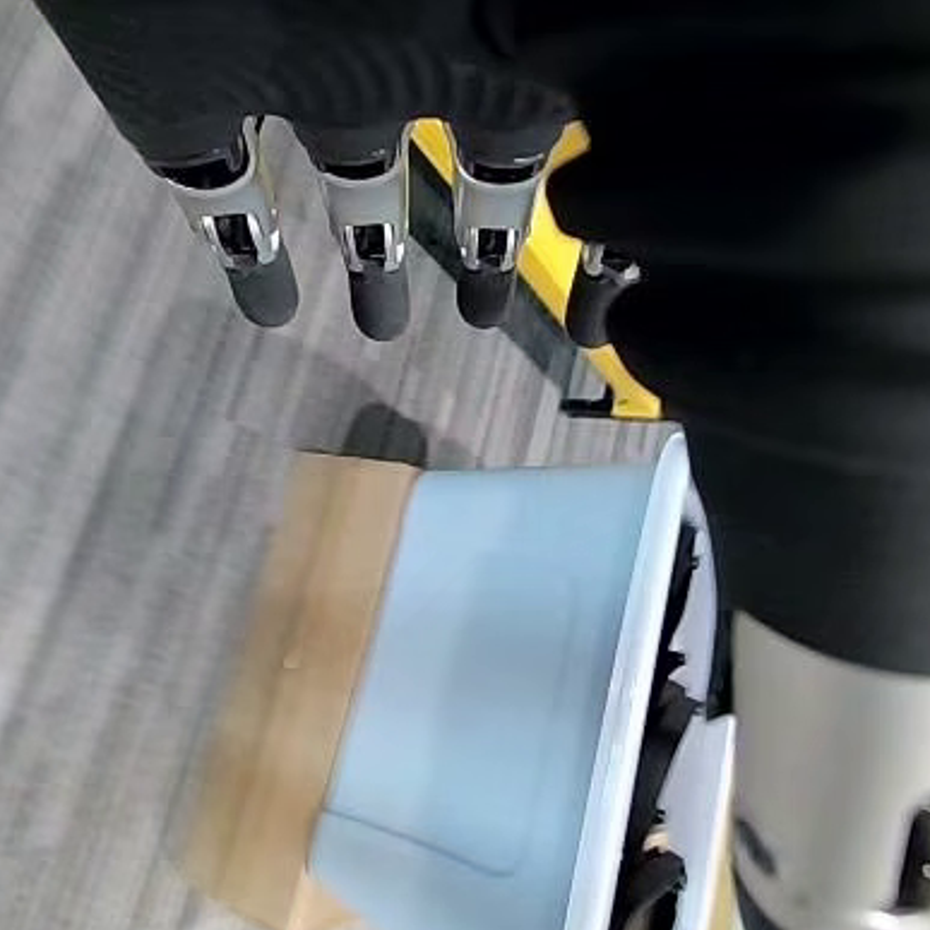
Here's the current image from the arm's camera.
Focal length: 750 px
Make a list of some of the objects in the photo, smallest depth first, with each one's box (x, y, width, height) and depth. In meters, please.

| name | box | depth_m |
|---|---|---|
| black item | [226, 248, 72, 79] | 0.167 |
| black item | [457, 267, 60, 62] | 0.184 |
| black item | [348, 262, 63, 79] | 0.185 |

